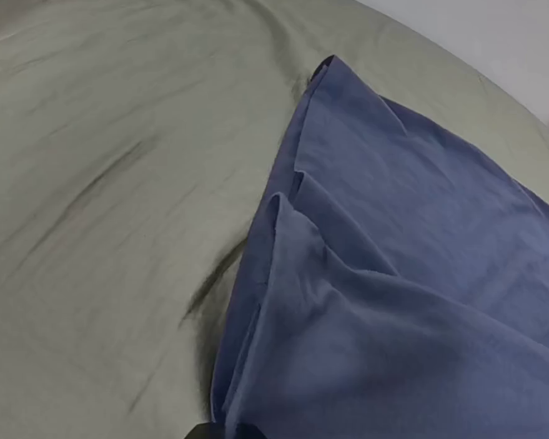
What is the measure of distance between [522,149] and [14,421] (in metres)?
0.724

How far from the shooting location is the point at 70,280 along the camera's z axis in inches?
5.15

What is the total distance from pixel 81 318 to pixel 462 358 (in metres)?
0.192

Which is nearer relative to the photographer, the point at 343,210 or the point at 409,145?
the point at 343,210

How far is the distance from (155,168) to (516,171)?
0.477m

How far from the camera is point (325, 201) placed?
210 millimetres

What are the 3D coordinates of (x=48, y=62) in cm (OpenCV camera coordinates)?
(-17.4, -13.5, 23.1)

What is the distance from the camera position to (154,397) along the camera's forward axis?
0.113 metres

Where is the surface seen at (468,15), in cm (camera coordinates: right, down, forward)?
(54.8, -57.9, 80.9)

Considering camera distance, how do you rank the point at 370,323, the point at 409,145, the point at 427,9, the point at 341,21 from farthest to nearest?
1. the point at 427,9
2. the point at 341,21
3. the point at 409,145
4. the point at 370,323

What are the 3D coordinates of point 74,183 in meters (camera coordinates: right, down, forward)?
(-0.102, -0.021, 0.163)

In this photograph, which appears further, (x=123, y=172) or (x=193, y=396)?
(x=123, y=172)

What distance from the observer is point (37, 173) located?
159mm

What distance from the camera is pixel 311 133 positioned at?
26.0 cm

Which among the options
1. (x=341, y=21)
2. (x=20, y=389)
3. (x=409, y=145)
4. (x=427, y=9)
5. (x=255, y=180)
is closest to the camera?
(x=20, y=389)

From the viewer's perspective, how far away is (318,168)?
0.766 ft

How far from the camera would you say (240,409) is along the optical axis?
0.395 ft

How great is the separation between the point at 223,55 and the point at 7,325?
0.945ft

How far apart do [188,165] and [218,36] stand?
0.704ft

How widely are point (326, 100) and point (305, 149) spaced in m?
0.083

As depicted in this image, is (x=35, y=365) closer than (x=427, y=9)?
Yes

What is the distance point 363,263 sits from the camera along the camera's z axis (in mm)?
191

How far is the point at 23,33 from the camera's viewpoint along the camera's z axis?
0.255 m
